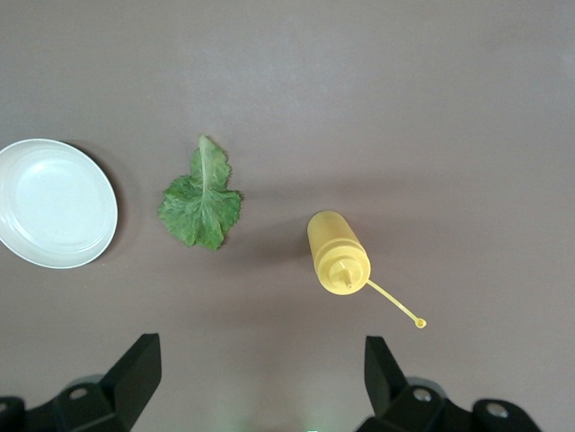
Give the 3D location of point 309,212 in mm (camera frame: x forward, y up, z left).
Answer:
(551, 7, -31)

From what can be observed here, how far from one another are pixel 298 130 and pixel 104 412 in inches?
18.27

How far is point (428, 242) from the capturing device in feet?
1.85

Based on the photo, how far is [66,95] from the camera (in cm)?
50.4

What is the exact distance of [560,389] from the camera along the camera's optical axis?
64.1cm

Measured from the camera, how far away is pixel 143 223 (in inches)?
21.77

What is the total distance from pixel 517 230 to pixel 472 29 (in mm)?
318

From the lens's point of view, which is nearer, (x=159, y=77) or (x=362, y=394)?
(x=159, y=77)

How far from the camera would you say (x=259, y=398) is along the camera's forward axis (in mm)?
637

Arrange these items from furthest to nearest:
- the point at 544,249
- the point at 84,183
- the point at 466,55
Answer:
the point at 544,249 > the point at 84,183 > the point at 466,55

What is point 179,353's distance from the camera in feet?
2.00

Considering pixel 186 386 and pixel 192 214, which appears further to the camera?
pixel 186 386

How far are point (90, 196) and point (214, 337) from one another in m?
0.31

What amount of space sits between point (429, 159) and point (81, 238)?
0.56 meters

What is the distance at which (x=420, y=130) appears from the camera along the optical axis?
520 mm

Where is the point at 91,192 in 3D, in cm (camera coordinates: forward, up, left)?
(53.2, 3.9, 30.6)

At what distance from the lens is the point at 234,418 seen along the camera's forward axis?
647 mm

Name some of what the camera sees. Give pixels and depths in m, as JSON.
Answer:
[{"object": "cream plate", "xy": [54, 202], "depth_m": 0.536}, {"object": "lettuce leaf", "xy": [200, 202], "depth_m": 0.527}, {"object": "yellow mustard bottle", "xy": [338, 252], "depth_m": 0.393}]
